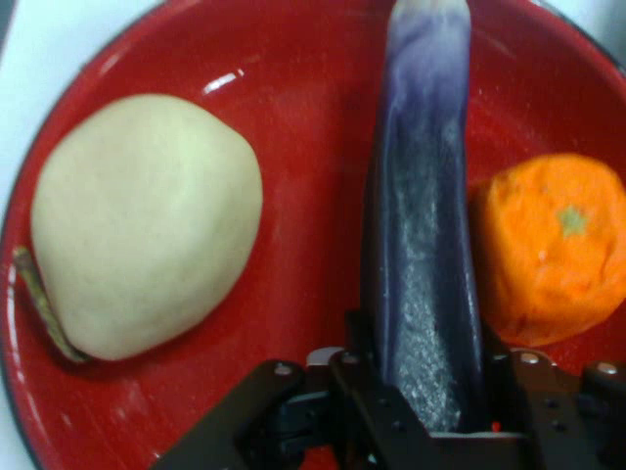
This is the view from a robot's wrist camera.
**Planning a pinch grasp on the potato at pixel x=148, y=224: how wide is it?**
3.5 in

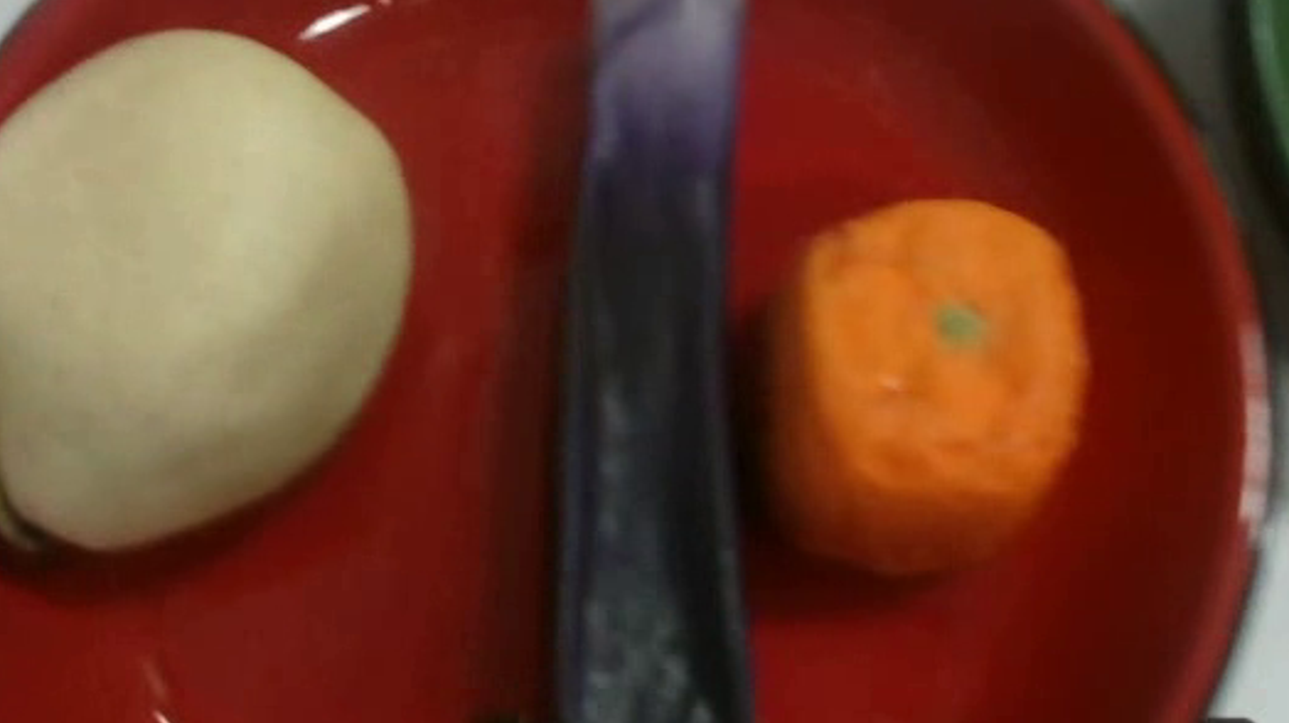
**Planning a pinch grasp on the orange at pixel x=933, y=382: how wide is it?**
2.1 in

